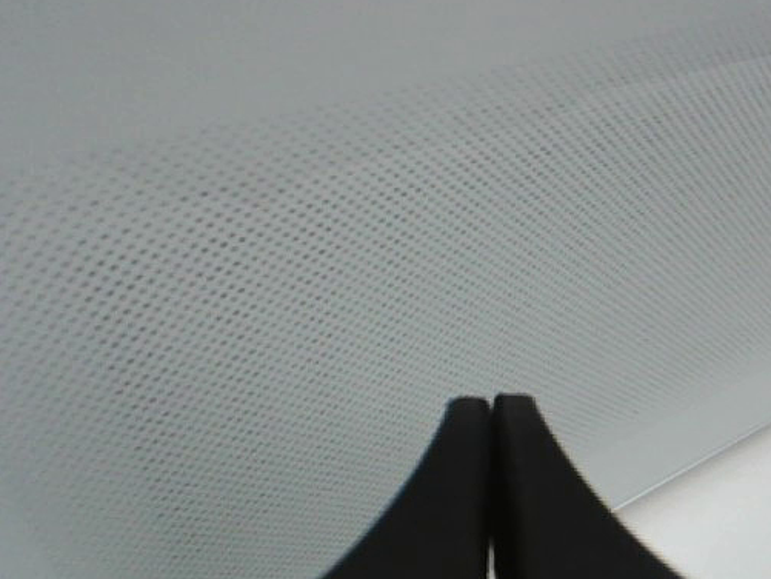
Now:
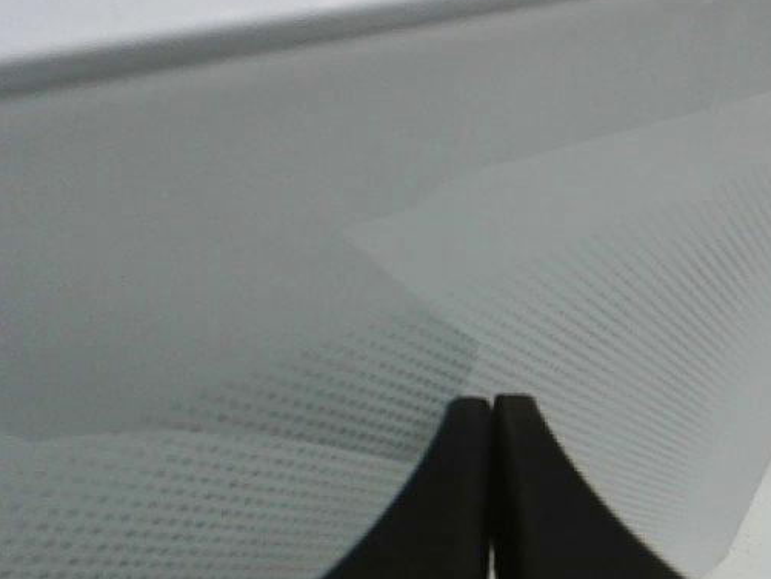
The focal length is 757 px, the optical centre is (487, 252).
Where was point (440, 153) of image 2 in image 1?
out of view
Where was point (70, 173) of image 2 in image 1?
out of view
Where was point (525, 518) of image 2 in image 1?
on the gripper
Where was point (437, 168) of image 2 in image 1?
out of view
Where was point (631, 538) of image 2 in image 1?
on the gripper
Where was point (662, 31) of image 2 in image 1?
out of view
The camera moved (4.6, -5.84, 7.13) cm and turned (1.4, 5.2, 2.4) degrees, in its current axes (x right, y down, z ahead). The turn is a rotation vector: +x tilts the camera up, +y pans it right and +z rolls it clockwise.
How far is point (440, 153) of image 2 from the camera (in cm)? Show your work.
Match in image 1: out of view, so can't triangulate
Depth ≈ 9.5 cm
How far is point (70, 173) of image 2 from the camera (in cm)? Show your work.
Match in image 1: out of view, so can't triangulate
Depth ≈ 7.0 cm
